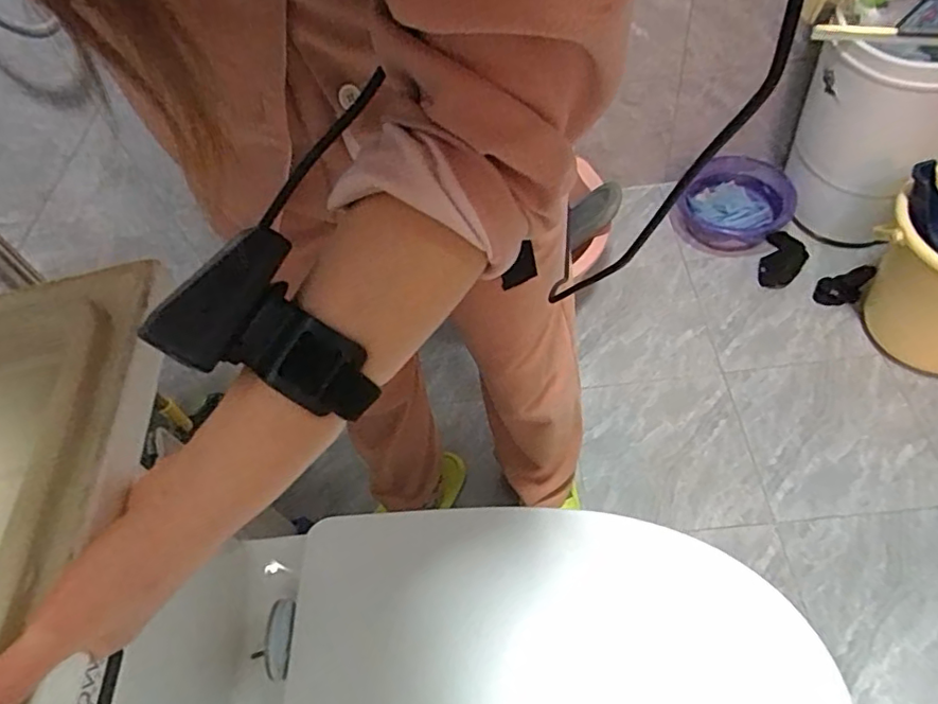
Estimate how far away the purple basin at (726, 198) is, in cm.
134.0
